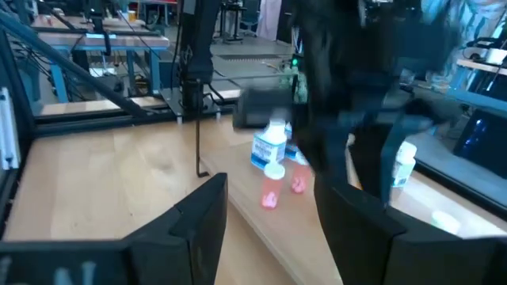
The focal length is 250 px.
Would reaching the bottle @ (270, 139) require the gripper fingertips to move farther than 40cm in a straight line? Reply YES or NO. NO
Would the white cap @ (273, 169) come within reach after the fingertips travel 30cm straight toward it? Reply YES or NO. YES
